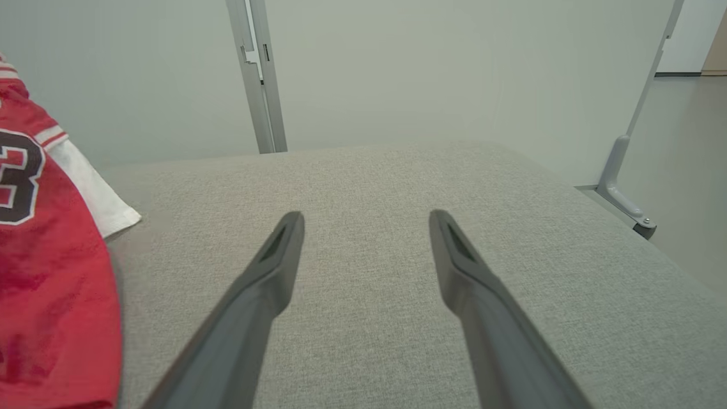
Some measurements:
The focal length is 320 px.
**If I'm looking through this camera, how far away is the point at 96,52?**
0.54 m

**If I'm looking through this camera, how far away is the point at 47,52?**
0.53 m

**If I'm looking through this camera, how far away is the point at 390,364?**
0.21 m

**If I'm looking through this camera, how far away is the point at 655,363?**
0.21 m

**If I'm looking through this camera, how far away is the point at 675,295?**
0.26 m

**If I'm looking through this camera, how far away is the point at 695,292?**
0.26 m

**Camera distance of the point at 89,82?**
0.57 m

